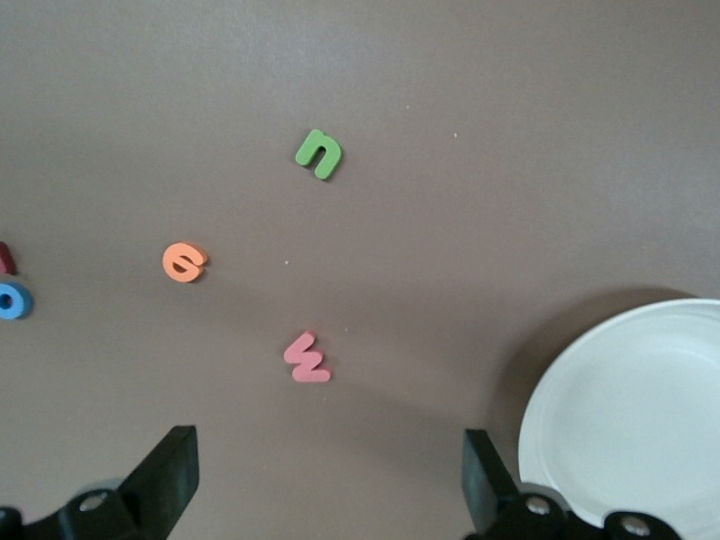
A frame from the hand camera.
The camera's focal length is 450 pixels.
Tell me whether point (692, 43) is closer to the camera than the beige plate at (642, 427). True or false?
True
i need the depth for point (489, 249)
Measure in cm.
28.9
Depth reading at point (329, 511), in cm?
33.3
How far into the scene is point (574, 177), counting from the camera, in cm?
27.7
